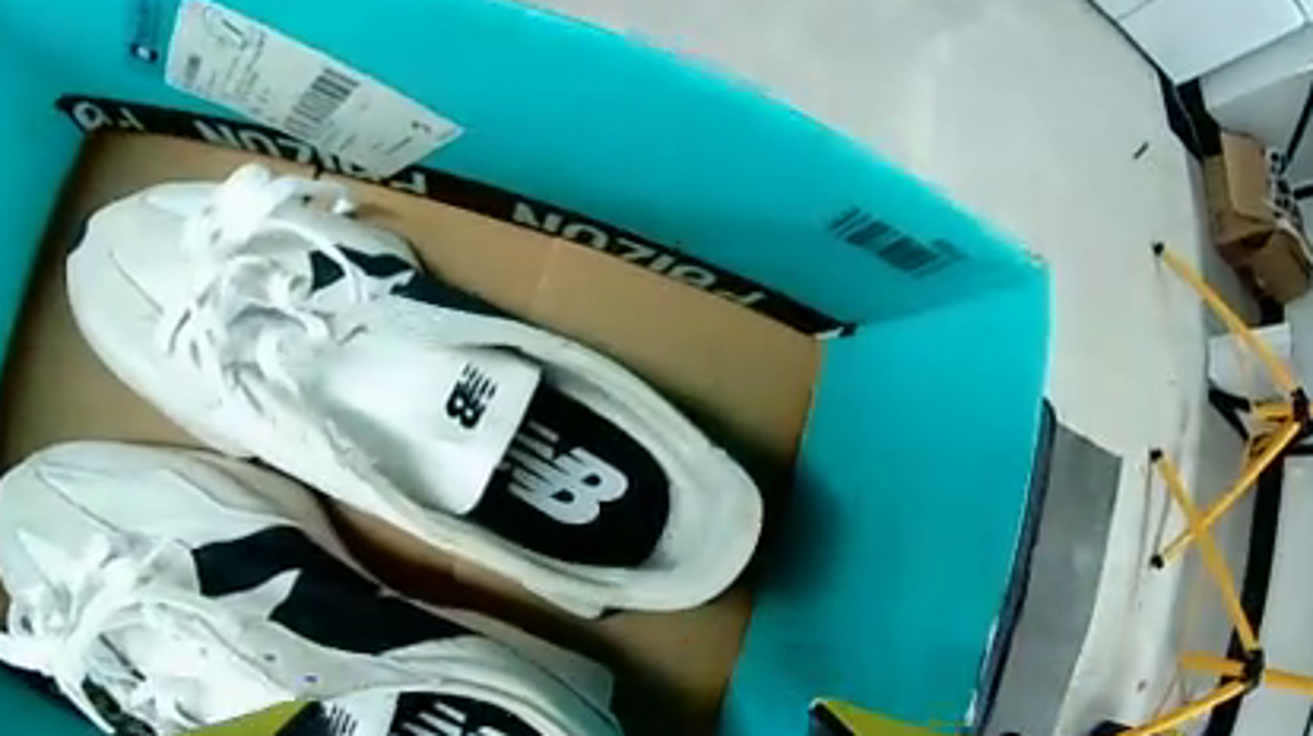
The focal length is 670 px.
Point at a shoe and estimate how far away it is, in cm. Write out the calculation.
Pixel: (264, 318)
Endpoints: (346, 504), (478, 298)
Size in the image = √((478 - 346)² + (504 - 298)²) = 245 px
Physical size ≈ 7.6 cm
Distance = focal length × physical size / size in the image = 670 × 7.6 / 245 = 20.8 cm
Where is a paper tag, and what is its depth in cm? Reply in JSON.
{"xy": [229, 58], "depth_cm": 17.4}
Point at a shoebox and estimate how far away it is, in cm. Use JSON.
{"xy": [610, 191], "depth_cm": 22.5}
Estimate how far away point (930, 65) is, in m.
1.225
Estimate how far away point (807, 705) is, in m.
0.235
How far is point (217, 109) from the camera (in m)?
0.217
